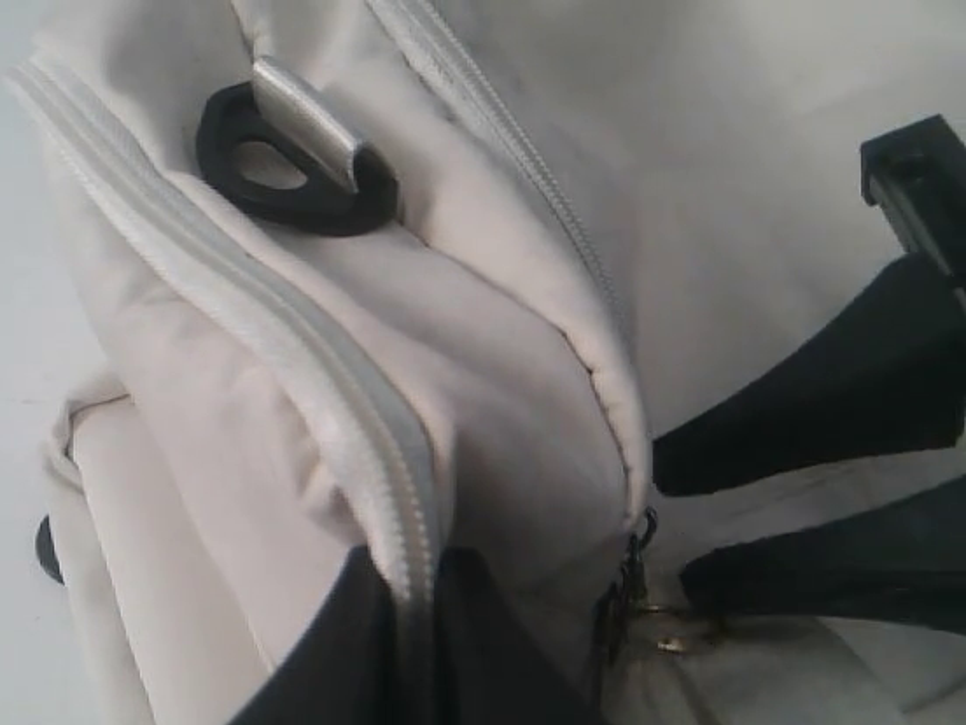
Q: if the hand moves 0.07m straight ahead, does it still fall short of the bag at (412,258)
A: nope
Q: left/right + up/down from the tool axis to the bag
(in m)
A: left by 0.000m / up by 0.039m
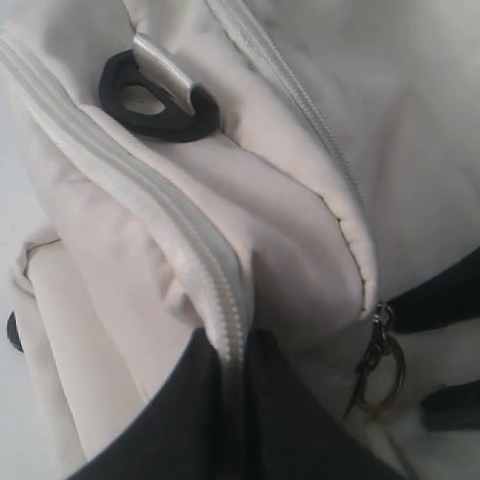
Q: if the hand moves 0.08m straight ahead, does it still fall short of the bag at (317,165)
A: nope
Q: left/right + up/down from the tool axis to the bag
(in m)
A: right by 0.024m / up by 0.037m
